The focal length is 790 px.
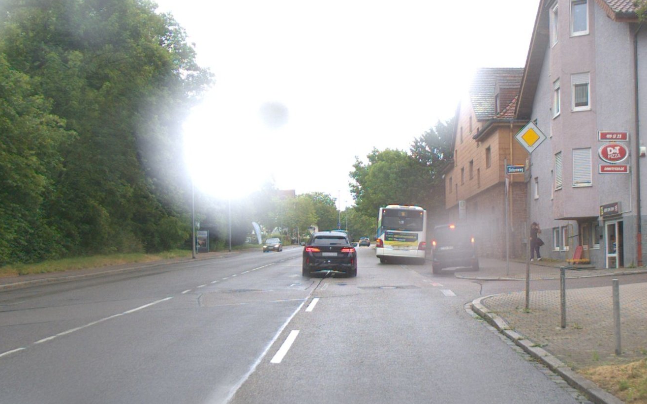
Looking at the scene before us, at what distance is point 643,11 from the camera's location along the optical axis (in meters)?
8.12

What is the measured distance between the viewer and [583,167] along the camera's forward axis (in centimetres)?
2978

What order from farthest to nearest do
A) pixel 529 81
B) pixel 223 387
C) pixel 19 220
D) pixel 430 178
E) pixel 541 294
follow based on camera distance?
pixel 430 178, pixel 529 81, pixel 19 220, pixel 541 294, pixel 223 387

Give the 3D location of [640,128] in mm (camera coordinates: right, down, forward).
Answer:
(10512, -2326, 25800)

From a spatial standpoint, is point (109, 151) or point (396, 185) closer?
point (109, 151)

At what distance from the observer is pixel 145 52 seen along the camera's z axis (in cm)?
4376

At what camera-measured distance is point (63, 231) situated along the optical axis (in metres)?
42.3

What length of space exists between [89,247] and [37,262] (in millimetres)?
7704

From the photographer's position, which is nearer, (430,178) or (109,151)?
(109,151)

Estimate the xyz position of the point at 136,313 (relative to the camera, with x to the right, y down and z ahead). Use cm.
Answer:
(-338, 193, 1459)

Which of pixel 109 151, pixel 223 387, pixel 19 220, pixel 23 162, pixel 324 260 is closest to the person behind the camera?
pixel 223 387

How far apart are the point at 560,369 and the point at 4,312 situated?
36.8ft

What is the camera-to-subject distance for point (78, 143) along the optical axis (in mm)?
42037

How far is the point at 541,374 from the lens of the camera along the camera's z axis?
834cm

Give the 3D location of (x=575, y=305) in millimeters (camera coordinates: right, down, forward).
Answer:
(4593, 1794, 14155)

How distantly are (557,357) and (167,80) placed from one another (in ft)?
149

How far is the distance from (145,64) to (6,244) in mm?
15478

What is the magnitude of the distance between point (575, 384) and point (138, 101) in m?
37.6

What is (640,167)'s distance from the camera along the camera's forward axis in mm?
25706

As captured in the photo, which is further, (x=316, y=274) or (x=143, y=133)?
(x=143, y=133)

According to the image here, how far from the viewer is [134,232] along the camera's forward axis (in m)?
62.1

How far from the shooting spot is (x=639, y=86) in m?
26.0

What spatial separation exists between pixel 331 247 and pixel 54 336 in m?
15.8
